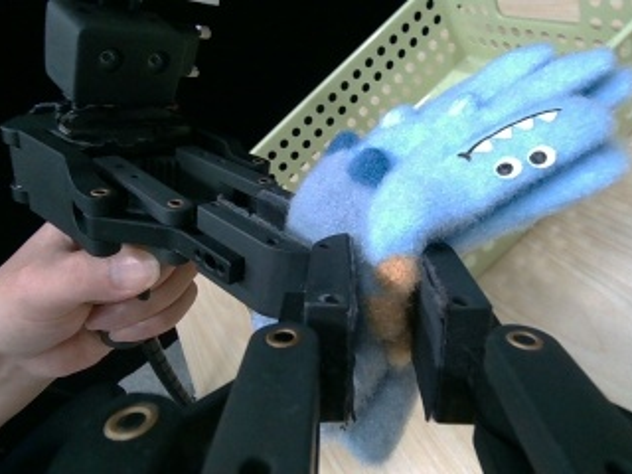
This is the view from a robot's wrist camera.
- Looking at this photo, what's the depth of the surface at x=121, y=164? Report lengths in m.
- 0.158 m
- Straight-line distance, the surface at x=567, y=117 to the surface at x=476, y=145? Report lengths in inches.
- 0.7 in
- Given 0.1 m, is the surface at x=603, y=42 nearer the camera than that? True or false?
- false
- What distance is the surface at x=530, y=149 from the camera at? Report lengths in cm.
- 8.4 cm
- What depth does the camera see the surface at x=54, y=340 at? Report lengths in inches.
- 8.0 in
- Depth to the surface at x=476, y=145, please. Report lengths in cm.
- 8.9 cm
